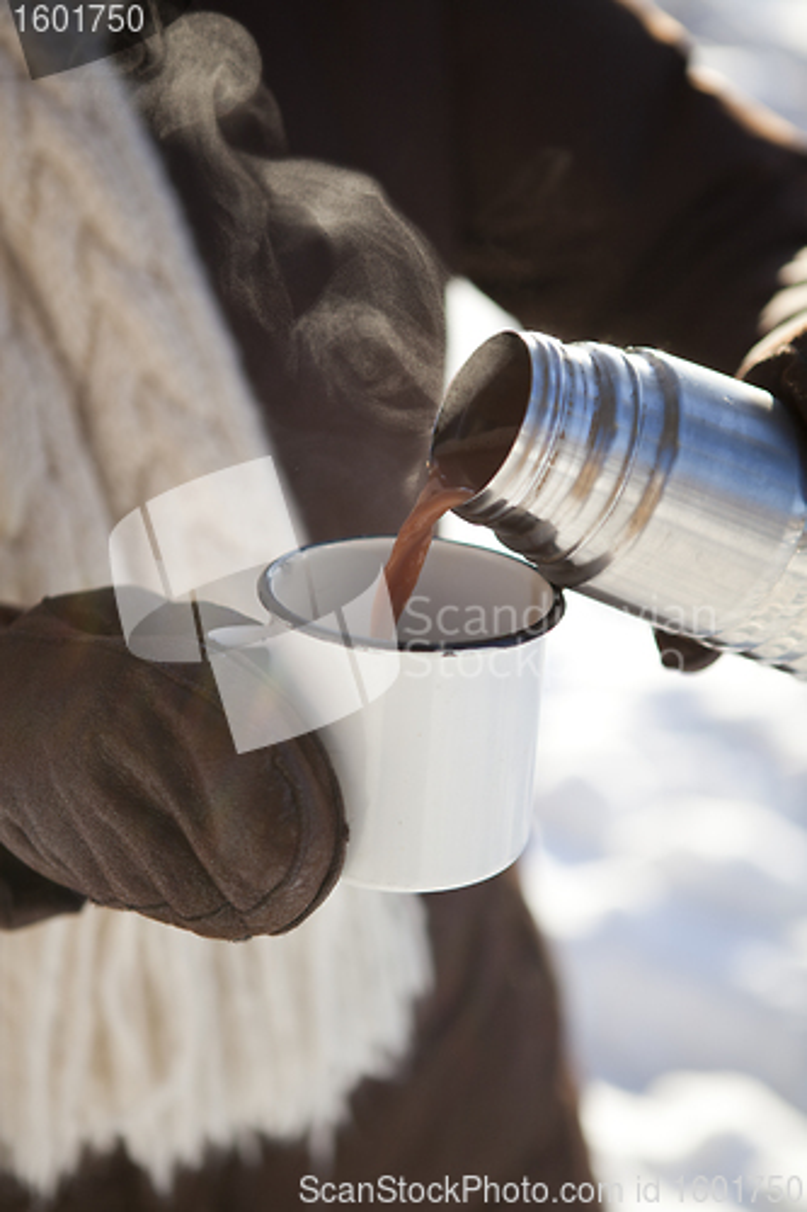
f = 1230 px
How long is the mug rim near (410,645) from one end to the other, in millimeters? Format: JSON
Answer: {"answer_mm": 80}
